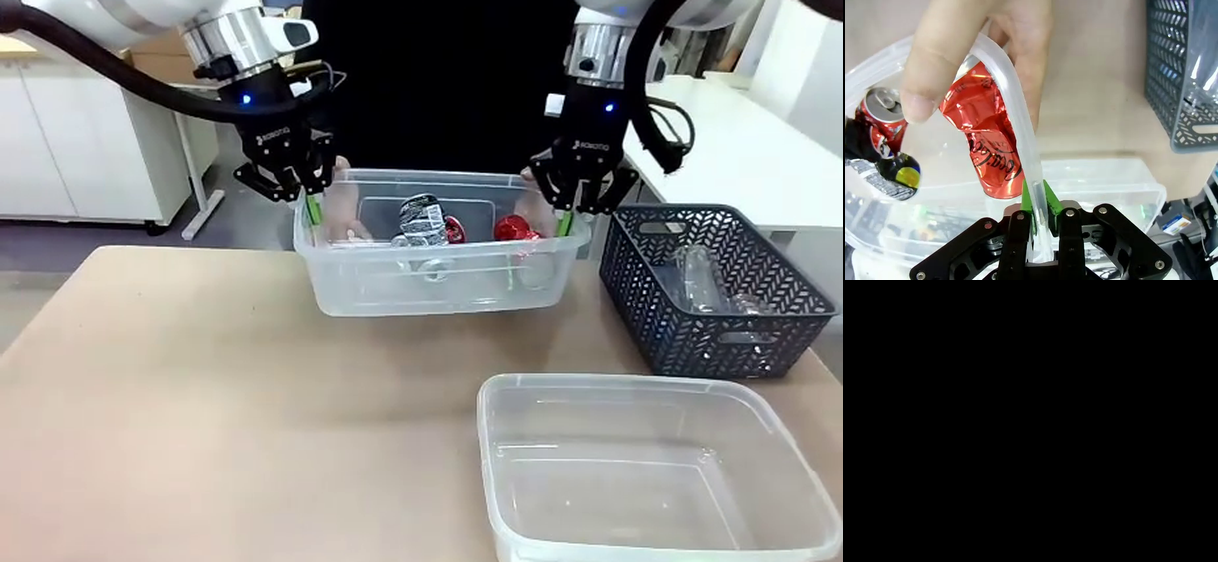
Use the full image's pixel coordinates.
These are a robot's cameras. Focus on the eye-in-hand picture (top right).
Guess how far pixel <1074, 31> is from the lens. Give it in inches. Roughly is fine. 11 inches
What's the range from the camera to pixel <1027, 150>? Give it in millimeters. 121 millimeters
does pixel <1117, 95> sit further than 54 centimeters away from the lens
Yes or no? No
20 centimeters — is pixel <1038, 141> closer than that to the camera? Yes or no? No
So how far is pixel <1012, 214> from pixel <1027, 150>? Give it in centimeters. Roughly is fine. 4 centimeters
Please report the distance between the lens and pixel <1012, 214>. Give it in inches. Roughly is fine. 4 inches
